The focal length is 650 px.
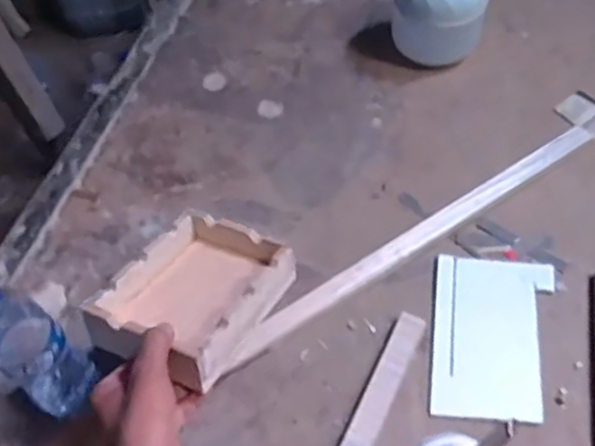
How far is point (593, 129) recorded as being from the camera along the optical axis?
35.74 inches

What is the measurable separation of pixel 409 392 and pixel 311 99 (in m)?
0.475

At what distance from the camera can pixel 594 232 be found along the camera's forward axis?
80.9 cm

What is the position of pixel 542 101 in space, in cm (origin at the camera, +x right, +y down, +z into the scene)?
(37.7, -18.7, 98.4)

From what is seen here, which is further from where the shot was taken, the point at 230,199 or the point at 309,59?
the point at 309,59

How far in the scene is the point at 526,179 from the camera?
2.847 ft

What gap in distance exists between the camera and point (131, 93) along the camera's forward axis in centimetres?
103.6

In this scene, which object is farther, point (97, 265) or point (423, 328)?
point (97, 265)

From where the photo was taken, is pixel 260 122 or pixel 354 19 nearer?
pixel 260 122

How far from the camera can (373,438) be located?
0.689 m

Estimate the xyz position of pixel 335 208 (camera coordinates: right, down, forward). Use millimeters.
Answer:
(52, -20, 882)

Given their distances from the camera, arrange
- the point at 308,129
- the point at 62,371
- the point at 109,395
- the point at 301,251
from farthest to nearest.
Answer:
the point at 308,129 → the point at 301,251 → the point at 62,371 → the point at 109,395

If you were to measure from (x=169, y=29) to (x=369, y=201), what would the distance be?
1.679 ft

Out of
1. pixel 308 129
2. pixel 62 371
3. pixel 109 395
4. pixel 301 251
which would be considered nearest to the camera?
pixel 109 395

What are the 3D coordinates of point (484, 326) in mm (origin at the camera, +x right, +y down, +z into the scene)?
(221, 122, 755)

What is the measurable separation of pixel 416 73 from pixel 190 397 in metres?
0.668

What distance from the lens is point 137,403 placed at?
1.601 ft

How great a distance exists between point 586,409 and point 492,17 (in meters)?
0.645

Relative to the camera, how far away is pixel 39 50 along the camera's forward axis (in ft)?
7.218

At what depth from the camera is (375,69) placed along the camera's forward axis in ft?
3.466

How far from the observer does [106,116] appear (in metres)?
1.022

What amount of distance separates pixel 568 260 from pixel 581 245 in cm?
2.5

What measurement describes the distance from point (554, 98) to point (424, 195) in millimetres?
285
